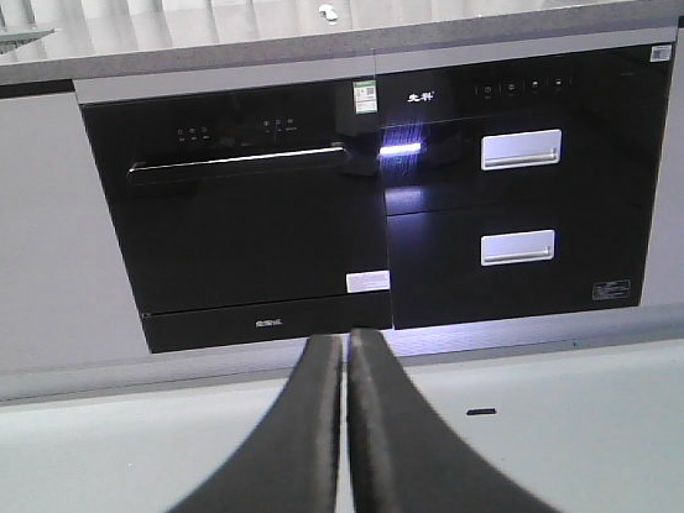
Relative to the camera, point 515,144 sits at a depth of 126 centimetres.
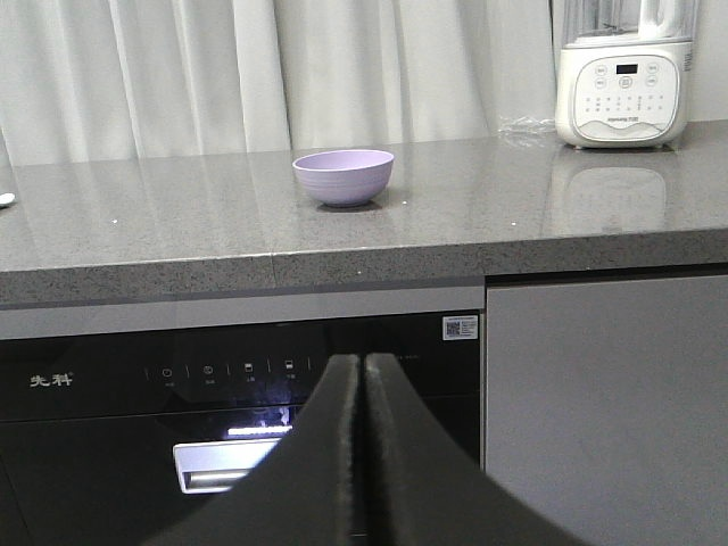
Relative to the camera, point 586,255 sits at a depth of 59 centimetres.
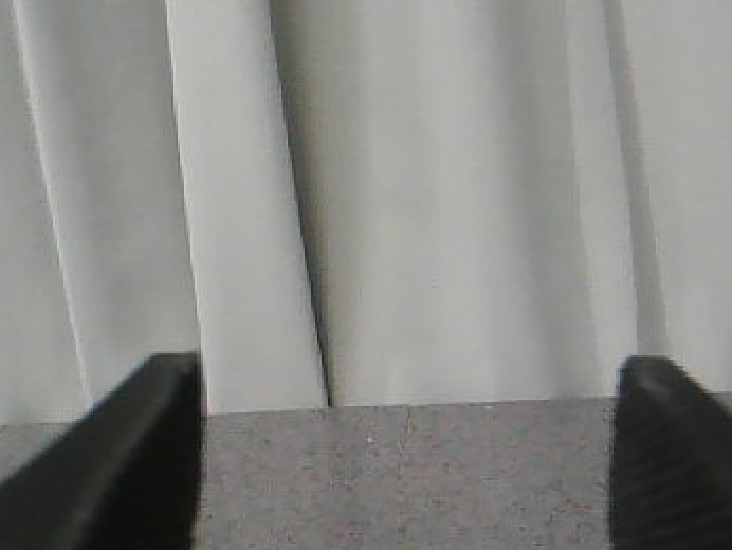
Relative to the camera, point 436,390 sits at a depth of 82 centimetres.
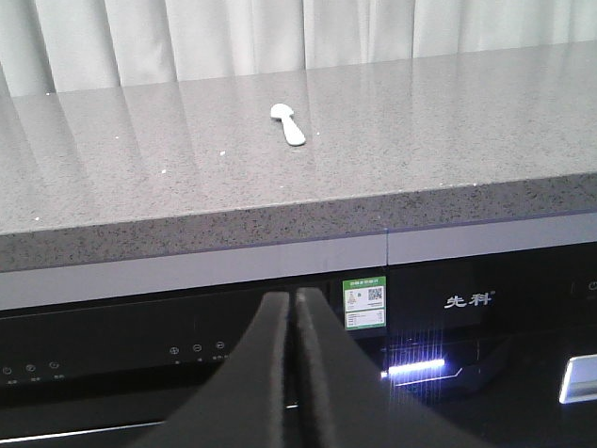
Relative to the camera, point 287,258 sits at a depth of 46 centimetres.
